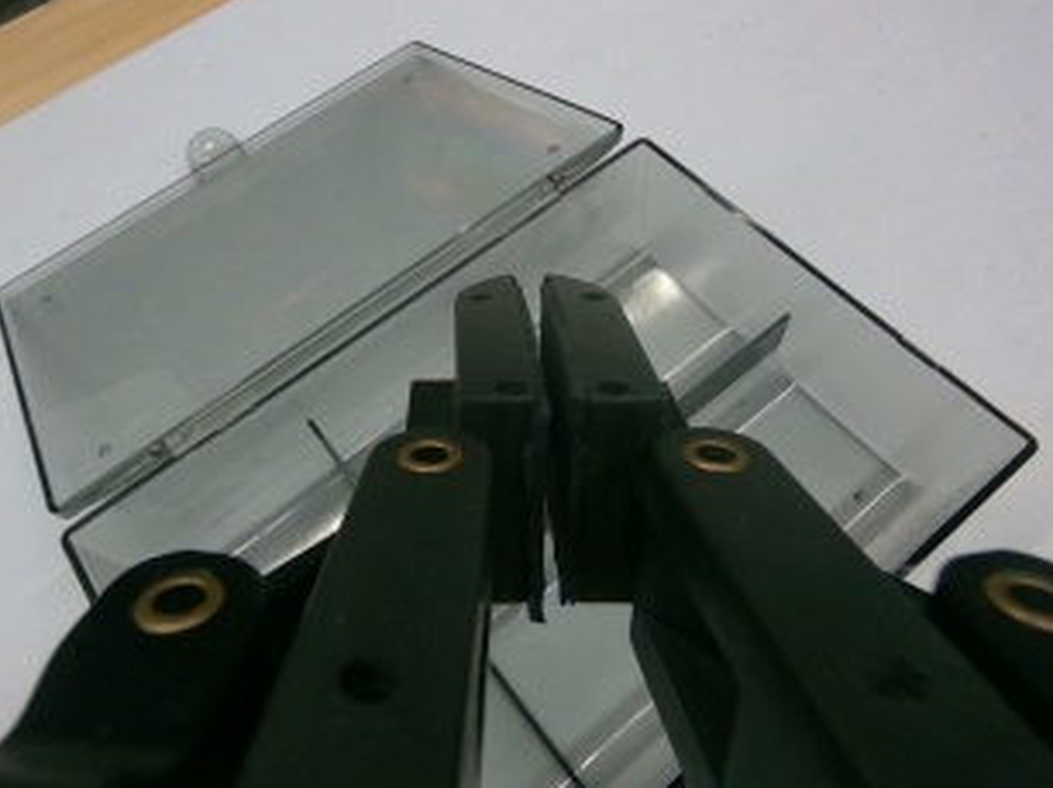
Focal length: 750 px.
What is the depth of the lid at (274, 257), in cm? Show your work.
Physical size ≈ 21.4 cm
Endpoints: (25, 411), (541, 94)
Size in the image = sqrt((541 - 25)^2 + (411 - 94)^2) = 606 px
Distance = focal length * physical size / size in the image = 750 * 21.4 / 606 = 26.5 cm
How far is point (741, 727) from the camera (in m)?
0.06
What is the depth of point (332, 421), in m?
0.22
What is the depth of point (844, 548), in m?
0.06
